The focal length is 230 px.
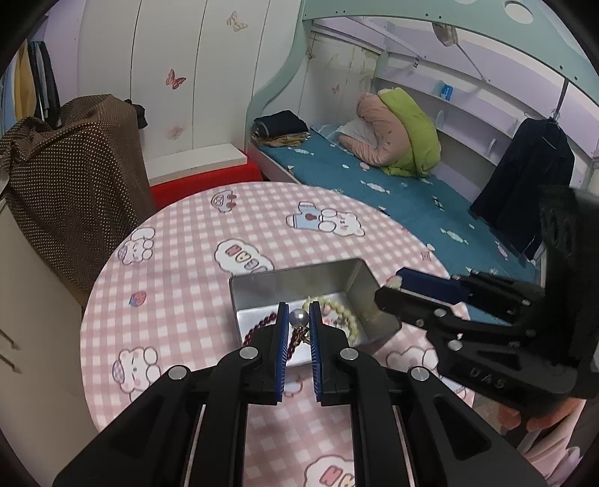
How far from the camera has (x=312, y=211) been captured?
41.8 centimetres

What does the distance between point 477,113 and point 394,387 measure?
185.8 cm

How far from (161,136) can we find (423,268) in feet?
4.963

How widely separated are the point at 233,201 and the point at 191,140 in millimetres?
1225

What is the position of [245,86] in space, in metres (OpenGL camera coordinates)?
(-0.362, 1.077, -1.208)

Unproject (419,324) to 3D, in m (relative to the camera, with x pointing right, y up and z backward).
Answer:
(0.070, -0.043, -0.119)

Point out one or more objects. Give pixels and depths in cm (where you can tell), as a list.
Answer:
- dark red bead bracelet (265, 321)
- metal tin (291, 286): 24.8 cm
- bed (393, 187): 123.1 cm
- pink checked cloth (179, 300): 25.0 cm
- pale yellow bead bracelet (346, 317)
- pearl earring (298, 318): 12.1 cm

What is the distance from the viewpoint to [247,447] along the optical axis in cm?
15.1

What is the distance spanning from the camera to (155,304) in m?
0.237

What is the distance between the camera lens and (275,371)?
7.3 centimetres

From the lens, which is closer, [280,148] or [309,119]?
[280,148]

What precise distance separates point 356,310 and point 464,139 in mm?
1703

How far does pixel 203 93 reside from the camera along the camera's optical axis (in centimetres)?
109.3

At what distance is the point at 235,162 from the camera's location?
1.257m

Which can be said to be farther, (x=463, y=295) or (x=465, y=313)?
(x=465, y=313)

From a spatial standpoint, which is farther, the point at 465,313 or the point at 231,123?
the point at 231,123

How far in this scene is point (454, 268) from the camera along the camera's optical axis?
2.663ft

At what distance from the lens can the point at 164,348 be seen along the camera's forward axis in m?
0.203
